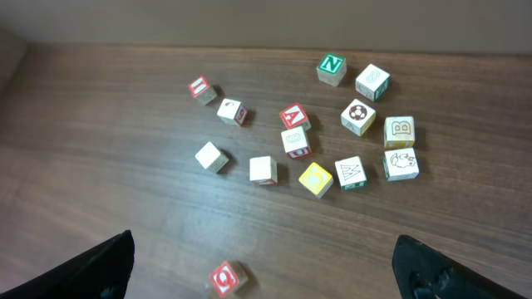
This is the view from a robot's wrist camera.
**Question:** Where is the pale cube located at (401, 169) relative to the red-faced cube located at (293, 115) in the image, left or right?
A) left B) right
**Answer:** B) right

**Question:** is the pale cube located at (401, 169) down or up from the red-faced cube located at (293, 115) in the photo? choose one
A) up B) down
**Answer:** B) down

